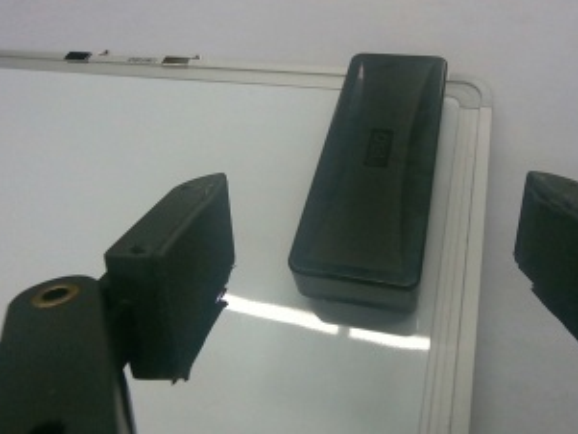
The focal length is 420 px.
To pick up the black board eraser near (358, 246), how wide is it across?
4.7 centimeters
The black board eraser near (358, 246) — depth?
15.7 centimeters
